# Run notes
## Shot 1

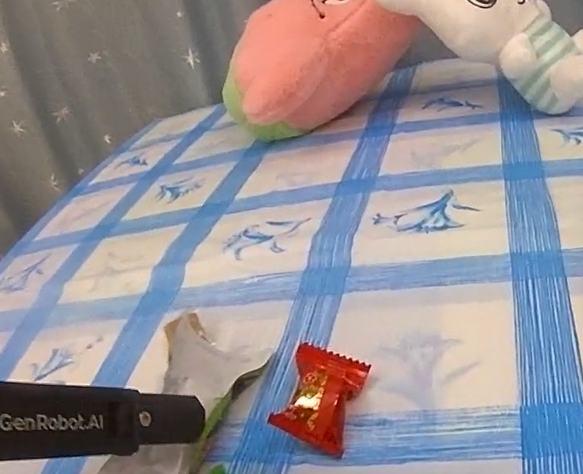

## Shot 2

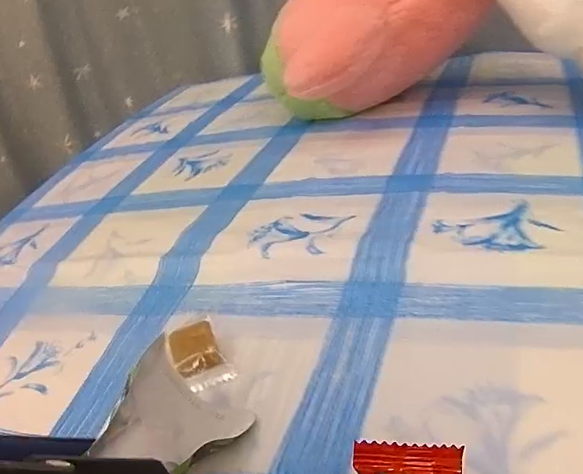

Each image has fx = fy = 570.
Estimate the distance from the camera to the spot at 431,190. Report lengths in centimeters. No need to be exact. Around 33 centimeters
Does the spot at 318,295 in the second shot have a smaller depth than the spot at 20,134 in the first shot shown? Yes
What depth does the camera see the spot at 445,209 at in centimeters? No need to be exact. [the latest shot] Around 31 centimeters
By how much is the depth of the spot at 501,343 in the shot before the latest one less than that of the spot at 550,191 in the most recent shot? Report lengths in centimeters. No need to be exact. 6 centimeters
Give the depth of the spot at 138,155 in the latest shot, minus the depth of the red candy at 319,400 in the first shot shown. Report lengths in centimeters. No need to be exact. 29 centimeters
